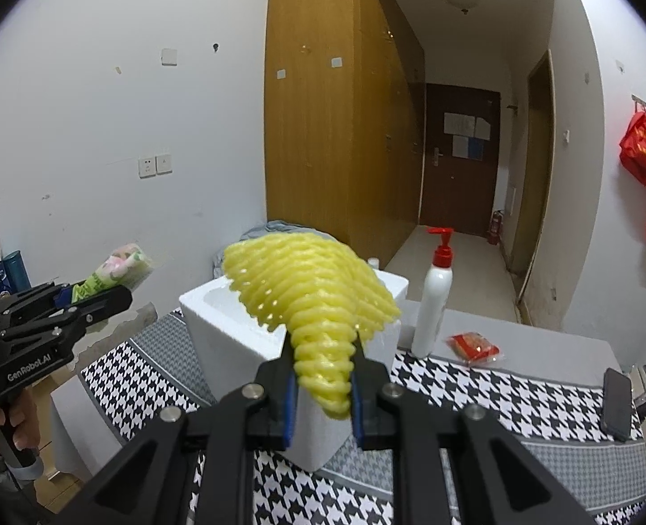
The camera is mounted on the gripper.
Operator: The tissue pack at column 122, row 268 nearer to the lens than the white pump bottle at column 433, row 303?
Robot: Yes
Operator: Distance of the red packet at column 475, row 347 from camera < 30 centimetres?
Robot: No
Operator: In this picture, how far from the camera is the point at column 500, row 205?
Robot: 306.8 centimetres
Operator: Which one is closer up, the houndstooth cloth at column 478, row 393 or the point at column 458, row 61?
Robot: The houndstooth cloth at column 478, row 393
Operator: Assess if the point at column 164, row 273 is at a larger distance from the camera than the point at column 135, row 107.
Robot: Yes
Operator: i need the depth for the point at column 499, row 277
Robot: 226.0 centimetres
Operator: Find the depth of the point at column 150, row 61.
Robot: 76.2 centimetres
